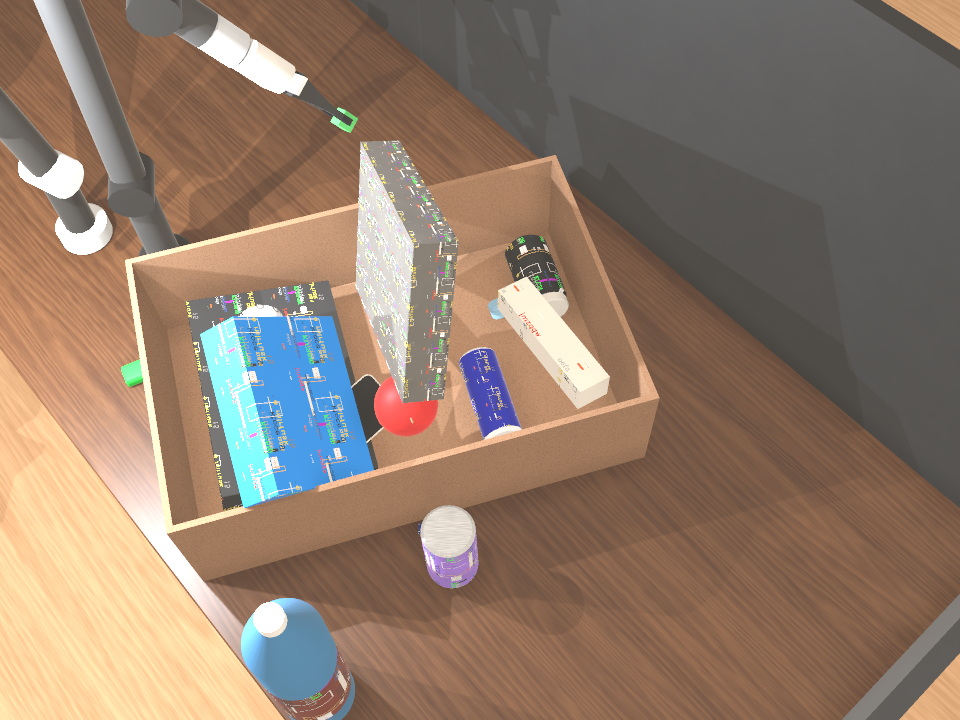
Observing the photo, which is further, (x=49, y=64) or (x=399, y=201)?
(x=49, y=64)

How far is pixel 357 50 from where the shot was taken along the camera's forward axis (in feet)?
6.043

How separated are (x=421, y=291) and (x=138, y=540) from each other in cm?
140.4

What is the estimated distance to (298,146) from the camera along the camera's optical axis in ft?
5.701

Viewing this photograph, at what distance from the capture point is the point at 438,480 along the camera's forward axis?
132.0cm

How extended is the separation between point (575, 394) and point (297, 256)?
1.445ft

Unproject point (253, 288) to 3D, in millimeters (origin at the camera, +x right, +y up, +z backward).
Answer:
(-325, 103, -1542)

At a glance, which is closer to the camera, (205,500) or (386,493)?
(386,493)

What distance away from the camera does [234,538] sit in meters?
1.293

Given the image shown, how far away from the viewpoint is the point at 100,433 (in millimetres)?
1487

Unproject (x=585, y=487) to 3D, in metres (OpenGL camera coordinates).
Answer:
(0.140, -0.169, -1.428)

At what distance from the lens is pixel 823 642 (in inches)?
51.89

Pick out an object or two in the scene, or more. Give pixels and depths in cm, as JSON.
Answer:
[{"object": "bottle", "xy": [298, 660], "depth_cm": 107.1}, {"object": "jar", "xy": [537, 269], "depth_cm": 152.5}]

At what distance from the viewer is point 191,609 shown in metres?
2.261

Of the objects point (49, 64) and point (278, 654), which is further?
point (49, 64)

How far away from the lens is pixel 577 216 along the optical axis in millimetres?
1441

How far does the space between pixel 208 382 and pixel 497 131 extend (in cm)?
64.4

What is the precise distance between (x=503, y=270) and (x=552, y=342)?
0.221 metres
